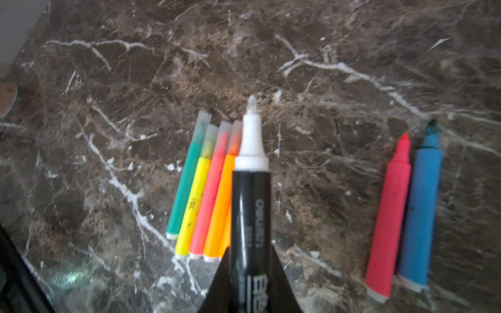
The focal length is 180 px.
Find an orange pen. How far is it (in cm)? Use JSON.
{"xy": [223, 198], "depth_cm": 17.4}
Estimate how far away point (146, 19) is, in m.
0.284
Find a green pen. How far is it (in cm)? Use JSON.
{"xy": [204, 118], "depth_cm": 20.2}
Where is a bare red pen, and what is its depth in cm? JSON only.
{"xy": [378, 278], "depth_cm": 12.8}
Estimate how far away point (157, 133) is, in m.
0.230
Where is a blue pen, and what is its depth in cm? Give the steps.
Position in the image: (418, 228)
Opposite edges: (410, 290), (432, 120)
Apparent size = √((432 − 410)² + (290 − 120)²) = 171 px
Actual size ≈ 12.2 cm
Distance = focal length × actual size ÷ apparent size = 180 × 12.2 ÷ 171 = 12.8 cm
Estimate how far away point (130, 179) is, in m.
0.228
